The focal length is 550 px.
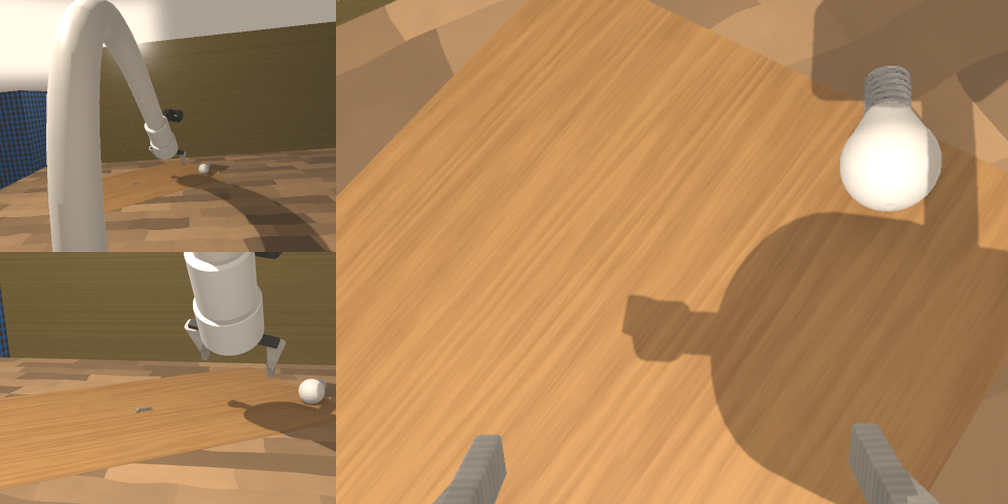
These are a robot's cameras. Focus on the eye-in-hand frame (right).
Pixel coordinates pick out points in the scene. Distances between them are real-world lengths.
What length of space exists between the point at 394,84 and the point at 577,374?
181mm

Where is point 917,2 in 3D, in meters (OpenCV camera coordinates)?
(0.109, -0.111, 0.243)

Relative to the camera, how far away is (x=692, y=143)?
234 mm

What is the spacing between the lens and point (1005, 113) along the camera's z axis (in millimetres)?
217

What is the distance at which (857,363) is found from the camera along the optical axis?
0.627 feet

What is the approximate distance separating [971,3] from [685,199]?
0.153m

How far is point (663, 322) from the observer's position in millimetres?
207

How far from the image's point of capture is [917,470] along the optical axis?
17.6cm

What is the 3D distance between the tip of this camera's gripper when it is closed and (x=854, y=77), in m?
0.180

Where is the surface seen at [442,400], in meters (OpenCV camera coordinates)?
(-0.088, 0.057, 0.210)

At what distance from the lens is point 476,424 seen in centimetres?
20.4

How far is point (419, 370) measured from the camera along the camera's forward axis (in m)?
0.216

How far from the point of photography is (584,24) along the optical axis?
269mm

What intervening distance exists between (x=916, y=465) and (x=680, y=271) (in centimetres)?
10.5

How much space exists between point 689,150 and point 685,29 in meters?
0.066

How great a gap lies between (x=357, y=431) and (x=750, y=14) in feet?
0.800

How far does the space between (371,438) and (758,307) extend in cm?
15.6

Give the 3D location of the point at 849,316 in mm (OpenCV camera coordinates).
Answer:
(64, 24, 197)

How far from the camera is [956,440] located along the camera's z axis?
0.177 metres
